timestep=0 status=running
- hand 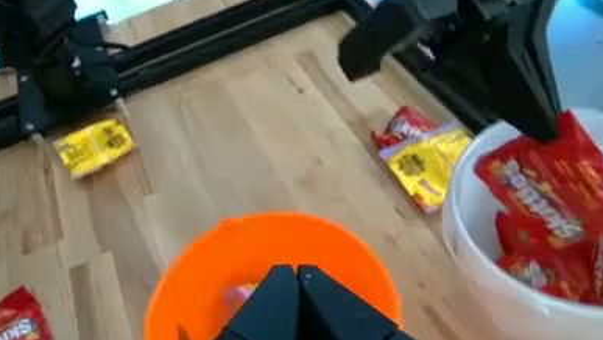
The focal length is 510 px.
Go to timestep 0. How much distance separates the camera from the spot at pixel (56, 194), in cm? 52.3 cm or so.
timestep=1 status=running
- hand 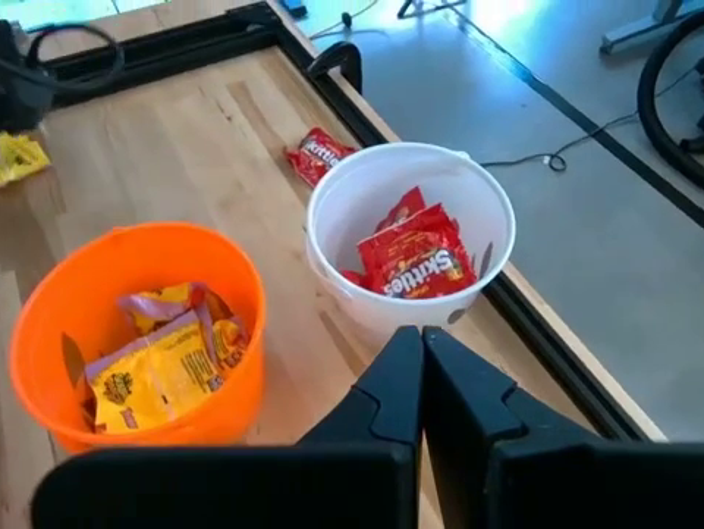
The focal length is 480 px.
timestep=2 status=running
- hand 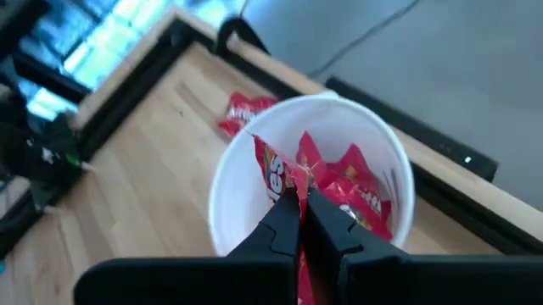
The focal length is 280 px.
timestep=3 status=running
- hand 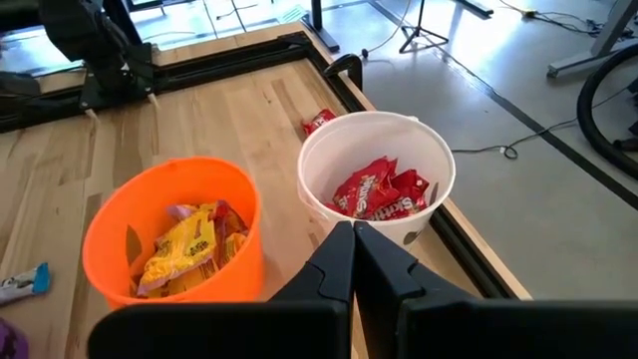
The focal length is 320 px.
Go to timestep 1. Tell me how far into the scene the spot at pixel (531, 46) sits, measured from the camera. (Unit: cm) I'd estimate 219.0 cm.
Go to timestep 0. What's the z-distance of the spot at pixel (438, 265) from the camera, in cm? It's roughly 41.7 cm from the lens.
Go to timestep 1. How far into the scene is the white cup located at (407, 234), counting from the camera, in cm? 36.4 cm.
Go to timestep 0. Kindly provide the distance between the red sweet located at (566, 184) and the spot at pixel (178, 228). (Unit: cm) I get 32.2 cm.
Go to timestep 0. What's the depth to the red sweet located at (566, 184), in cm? About 29.8 cm from the camera.
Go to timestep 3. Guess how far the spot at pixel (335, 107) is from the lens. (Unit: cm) 55.3 cm or so.
